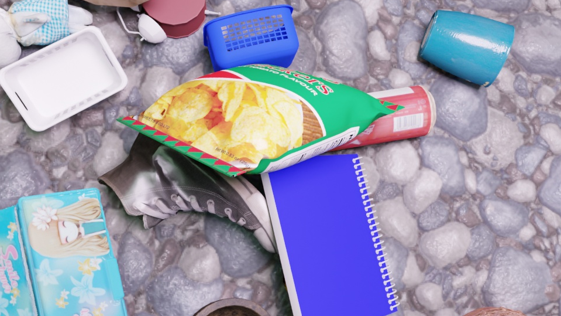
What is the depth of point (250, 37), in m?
0.651
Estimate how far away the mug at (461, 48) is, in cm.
73.3
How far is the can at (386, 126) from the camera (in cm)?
69.8
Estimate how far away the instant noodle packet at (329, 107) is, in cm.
59.0
